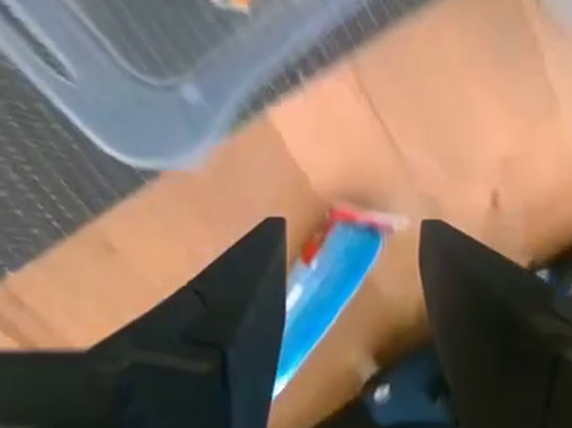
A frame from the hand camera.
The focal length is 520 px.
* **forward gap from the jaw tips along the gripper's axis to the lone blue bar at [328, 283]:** 120 mm
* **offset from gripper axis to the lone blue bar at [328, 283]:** left 4 mm; down 94 mm
